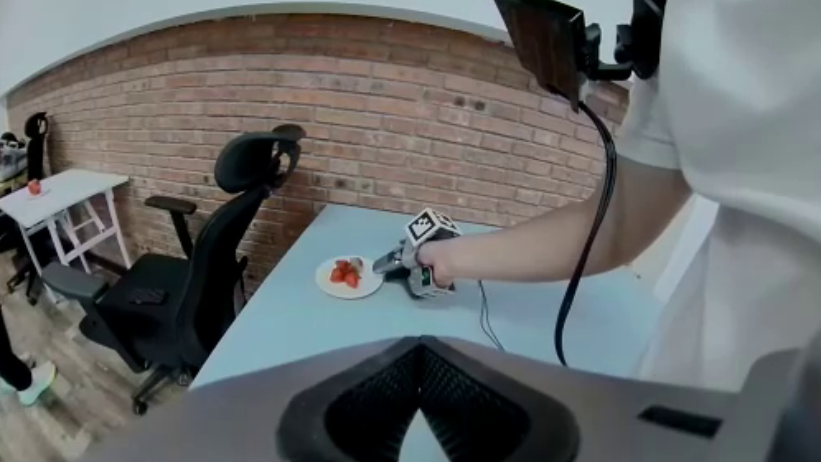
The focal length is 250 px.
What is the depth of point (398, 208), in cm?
94.8
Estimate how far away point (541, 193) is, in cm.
93.7
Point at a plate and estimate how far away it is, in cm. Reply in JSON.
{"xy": [370, 279], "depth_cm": 56.3}
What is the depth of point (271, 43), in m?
0.690
